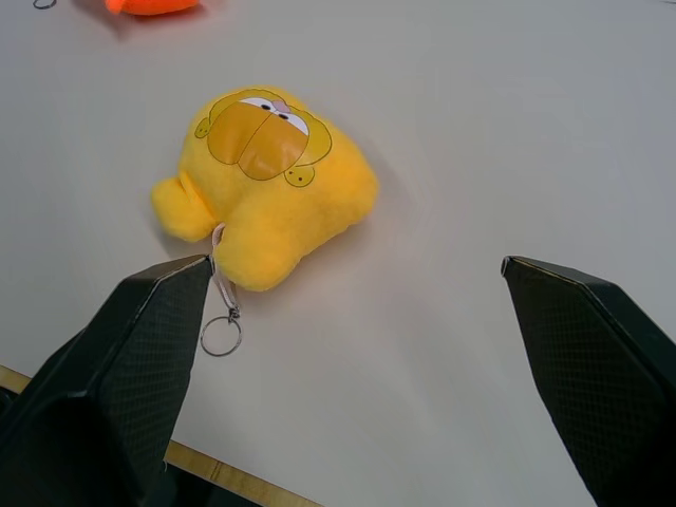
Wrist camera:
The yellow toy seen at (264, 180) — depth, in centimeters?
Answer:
Approx. 20.5cm.
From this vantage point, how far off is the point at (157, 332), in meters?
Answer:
Approx. 0.070m.
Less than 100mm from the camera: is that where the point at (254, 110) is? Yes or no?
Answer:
No.
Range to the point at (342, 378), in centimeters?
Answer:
Approx. 21.7cm.
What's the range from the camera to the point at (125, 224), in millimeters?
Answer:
Approx. 252mm.
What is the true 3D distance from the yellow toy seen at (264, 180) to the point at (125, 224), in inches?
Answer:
Approx. 4.1in.
